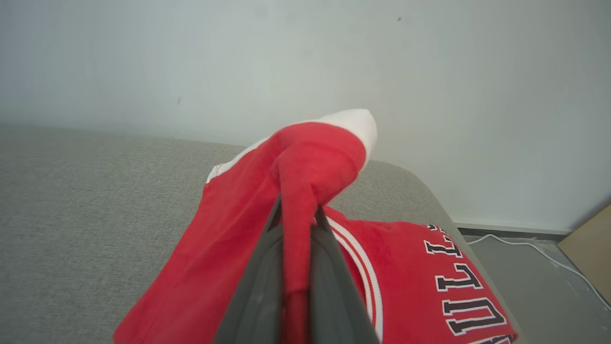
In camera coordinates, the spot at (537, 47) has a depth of 389 mm.
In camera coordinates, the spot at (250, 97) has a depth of 448 mm.
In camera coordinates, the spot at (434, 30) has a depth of 378 mm.
